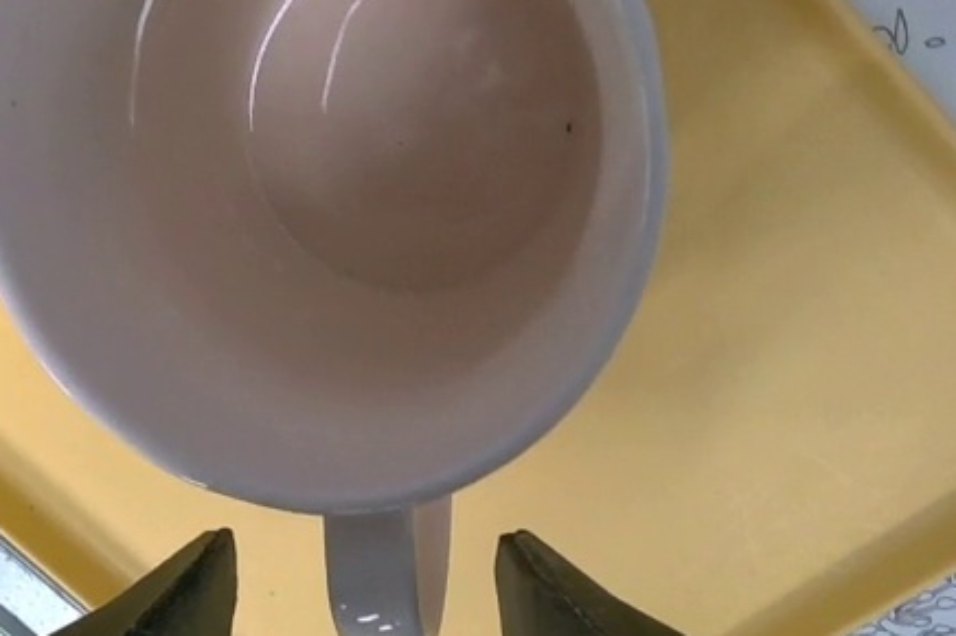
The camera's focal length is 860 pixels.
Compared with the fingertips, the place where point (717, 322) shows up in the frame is higher.
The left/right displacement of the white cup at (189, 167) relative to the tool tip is 3.2 cm left.
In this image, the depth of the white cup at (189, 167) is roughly 15.3 cm.
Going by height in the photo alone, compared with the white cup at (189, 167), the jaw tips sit lower.
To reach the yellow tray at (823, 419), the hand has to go right.
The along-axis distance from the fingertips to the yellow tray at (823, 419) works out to 4.0 cm.
